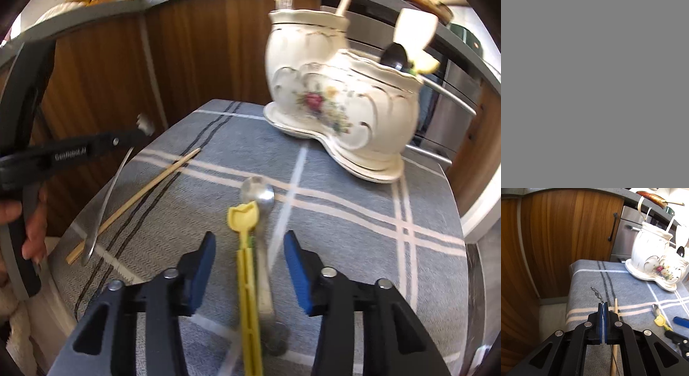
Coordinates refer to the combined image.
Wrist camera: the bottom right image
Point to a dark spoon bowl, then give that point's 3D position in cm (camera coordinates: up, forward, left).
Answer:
[681, 251], at (8.7, 16.5, -23.5)

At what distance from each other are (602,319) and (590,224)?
40.1 centimetres

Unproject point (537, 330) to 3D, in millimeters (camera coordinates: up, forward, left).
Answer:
(-294, 437, 358)

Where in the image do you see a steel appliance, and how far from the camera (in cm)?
(625, 232), 42.5 cm

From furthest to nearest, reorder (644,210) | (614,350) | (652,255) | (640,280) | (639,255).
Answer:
(644,210) → (640,280) → (639,255) → (652,255) → (614,350)

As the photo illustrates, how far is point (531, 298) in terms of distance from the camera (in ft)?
1.495

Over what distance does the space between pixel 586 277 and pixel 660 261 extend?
0.599 feet

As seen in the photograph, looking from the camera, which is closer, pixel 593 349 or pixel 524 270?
pixel 593 349

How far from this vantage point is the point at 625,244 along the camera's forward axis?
0.481m

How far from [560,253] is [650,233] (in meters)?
0.392

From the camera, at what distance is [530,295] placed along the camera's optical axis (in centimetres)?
43.9

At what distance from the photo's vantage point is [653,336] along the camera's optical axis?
0.055 meters

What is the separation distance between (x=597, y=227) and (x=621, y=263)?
0.222m

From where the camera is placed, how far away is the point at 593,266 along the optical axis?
0.259 meters

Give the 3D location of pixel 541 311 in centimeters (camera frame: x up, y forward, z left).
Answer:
(-22.4, 60.9, 41.7)

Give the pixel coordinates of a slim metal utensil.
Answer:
[596,294]

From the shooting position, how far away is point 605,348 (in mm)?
114

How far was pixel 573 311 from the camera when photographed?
0.517 ft

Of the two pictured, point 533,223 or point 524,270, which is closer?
point 533,223

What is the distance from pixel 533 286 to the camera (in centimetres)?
48.8
